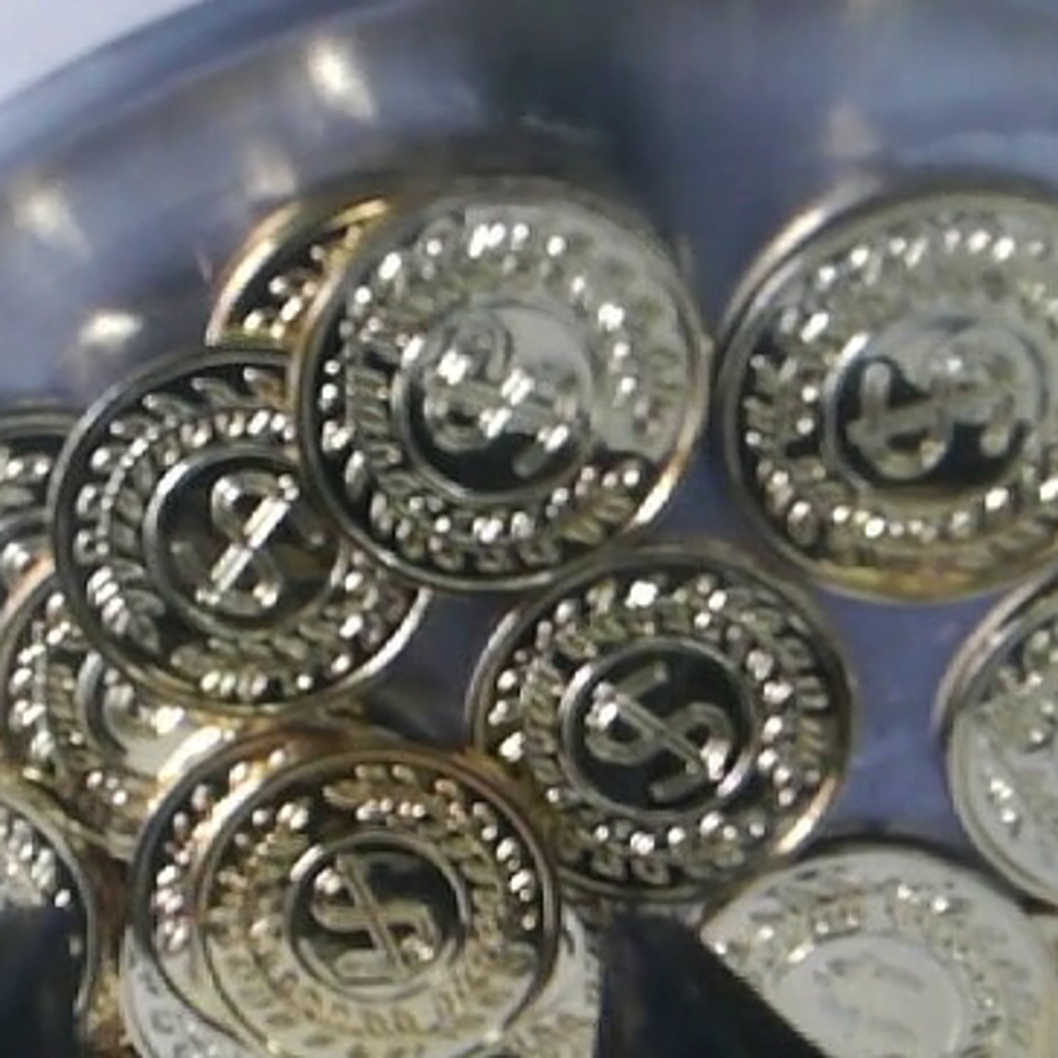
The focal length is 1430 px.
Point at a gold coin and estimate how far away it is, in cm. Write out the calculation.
Location: (943, 376)
Opposite edges: (944, 184), (944, 597)
Size in the image = 597 − 184 = 413 px
Actual size ≈ 3.2 cm
Distance = focal length × actual size / size in the image = 1430 × 3.2 / 413 = 11.1 cm
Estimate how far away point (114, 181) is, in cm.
11.4
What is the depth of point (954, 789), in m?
0.125
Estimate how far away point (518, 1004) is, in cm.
13.1
